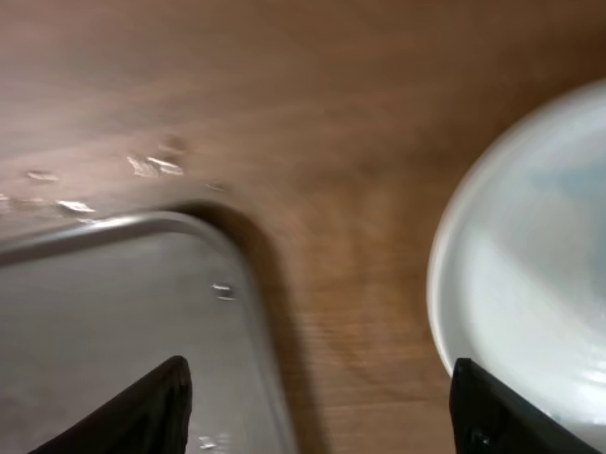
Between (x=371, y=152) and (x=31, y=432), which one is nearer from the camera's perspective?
(x=371, y=152)

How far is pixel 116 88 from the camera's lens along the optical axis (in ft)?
0.75

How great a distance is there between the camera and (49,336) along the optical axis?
26.4 cm

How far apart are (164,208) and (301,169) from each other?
0.08 metres

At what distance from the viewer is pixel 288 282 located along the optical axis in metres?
0.23

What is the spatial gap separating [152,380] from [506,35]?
0.675ft

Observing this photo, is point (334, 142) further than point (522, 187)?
Yes

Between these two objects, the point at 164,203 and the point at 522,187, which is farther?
the point at 164,203

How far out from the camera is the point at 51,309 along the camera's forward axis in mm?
259

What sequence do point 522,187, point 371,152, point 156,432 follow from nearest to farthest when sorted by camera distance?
1. point 156,432
2. point 522,187
3. point 371,152

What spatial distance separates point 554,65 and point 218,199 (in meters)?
0.18

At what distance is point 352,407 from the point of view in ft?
0.80

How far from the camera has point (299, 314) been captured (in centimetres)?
23.7

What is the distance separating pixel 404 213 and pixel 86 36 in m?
0.19

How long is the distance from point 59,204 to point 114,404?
0.692 ft

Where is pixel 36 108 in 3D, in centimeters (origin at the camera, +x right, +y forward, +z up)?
(-14.8, 23.9, 6.6)

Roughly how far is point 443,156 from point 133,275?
0.602 feet

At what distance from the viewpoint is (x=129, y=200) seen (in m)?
0.24

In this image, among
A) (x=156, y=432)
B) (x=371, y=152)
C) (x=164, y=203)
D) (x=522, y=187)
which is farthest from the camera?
(x=164, y=203)

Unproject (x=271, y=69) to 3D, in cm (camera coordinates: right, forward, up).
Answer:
(-1.6, 21.4, 8.0)

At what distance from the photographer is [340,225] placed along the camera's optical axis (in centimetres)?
22.3

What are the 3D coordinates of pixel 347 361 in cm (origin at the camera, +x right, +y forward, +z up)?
(2.5, 23.8, -7.6)

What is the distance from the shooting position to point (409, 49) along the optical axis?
20.1 centimetres
